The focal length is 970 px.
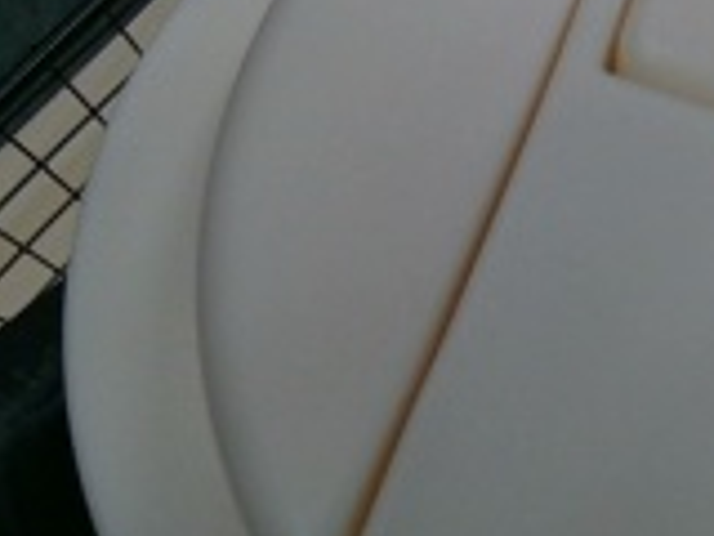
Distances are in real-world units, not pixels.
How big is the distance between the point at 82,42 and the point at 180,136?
0.369 feet

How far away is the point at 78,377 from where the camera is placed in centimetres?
7.1

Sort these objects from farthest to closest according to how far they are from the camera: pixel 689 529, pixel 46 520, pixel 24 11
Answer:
pixel 24 11, pixel 46 520, pixel 689 529

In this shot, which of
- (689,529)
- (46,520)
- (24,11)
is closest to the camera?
(689,529)

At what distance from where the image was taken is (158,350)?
69 mm

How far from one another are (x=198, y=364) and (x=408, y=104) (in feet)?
0.07

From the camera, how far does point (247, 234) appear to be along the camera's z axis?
0.212 ft

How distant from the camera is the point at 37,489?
0.241 ft

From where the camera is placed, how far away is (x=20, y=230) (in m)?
0.35

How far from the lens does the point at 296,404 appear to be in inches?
2.34

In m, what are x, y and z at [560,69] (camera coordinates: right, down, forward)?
(0.013, -0.013, 0.062)

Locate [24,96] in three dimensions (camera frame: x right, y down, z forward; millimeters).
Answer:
(-51, -28, 166)

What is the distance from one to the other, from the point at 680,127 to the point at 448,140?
1.5 cm

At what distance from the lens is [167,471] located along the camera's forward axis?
0.217 ft

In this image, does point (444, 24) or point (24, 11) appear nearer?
point (444, 24)

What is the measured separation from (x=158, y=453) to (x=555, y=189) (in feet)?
0.10

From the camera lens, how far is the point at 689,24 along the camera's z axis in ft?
0.20

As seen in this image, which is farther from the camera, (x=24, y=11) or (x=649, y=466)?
(x=24, y=11)

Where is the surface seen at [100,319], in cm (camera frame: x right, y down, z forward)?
(-1.7, 0.3, 7.2)

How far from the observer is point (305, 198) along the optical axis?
0.211 feet
